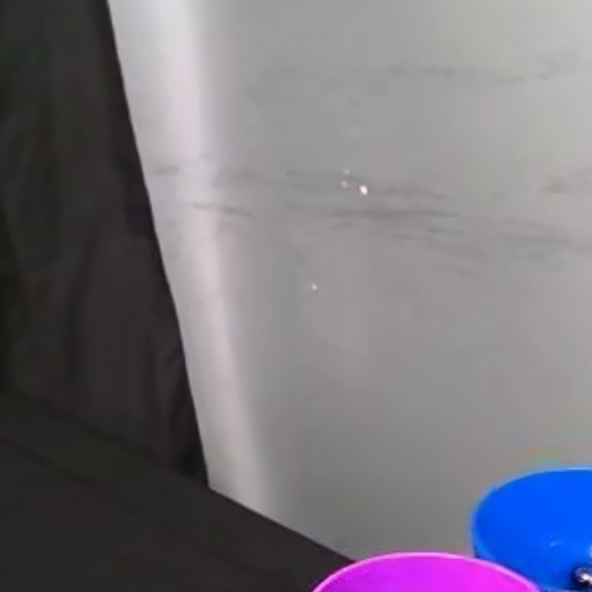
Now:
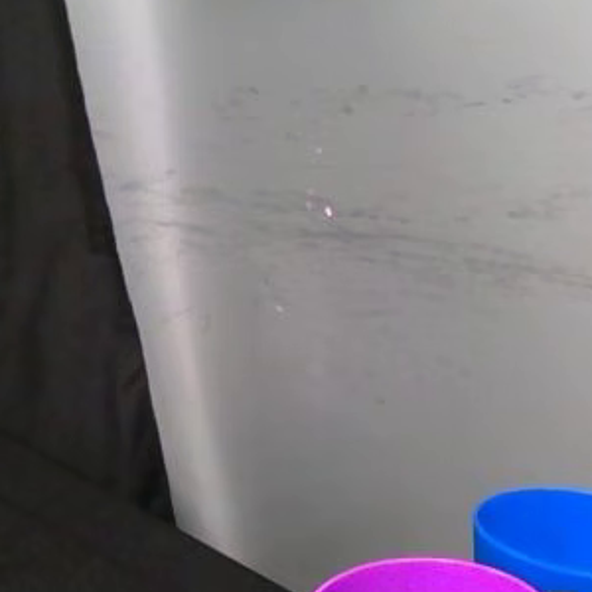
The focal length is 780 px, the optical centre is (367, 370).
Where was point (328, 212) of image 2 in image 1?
[363, 190]
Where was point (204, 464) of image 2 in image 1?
[239, 444]
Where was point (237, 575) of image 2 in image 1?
[283, 538]
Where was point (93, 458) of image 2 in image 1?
[133, 436]
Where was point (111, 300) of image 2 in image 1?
[150, 282]
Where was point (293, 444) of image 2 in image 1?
[328, 422]
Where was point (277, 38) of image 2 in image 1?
[312, 20]
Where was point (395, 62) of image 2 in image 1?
[430, 40]
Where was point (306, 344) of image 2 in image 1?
[341, 322]
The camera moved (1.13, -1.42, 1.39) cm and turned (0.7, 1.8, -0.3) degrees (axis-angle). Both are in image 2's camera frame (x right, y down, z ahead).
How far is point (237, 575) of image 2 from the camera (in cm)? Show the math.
Match in image 1: (283, 538)
Lens distortion: small
With the camera's turn undone = (283, 538) rotated by (-0.7, -1.8, 0.3) degrees = (257, 548)
Disparity in y = 548 - 575 = -27 px
Pixels from centre = 548 - 370 = 178 px
Depth = (focal length · move down - pixels from centre · move ahead) / disparity = (780 · (-1.42) - 178 · 1.39) / (-27) = (-1107.6 - 247.42) / (-27) = -1355.02 / (-27) = 50.2 cm
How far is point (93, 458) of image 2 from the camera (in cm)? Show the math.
Match in image 1: (133, 436)
Lens distortion: small
With the camera's turn undone = (133, 436) rotated by (-0.7, -1.8, 0.3) degrees = (105, 445)
Disparity in y = 445 - 458 = -13 px
Pixels from centre = 445 - 370 = 75 px
Depth = (focal length · move down - pixels from centre · move ahead) / disparity = (780 · (-1.42) - 75 · 1.39) / (-13) = (-1107.6 - 104.25) / (-13) = -1211.85 / (-13) = 93.2 cm
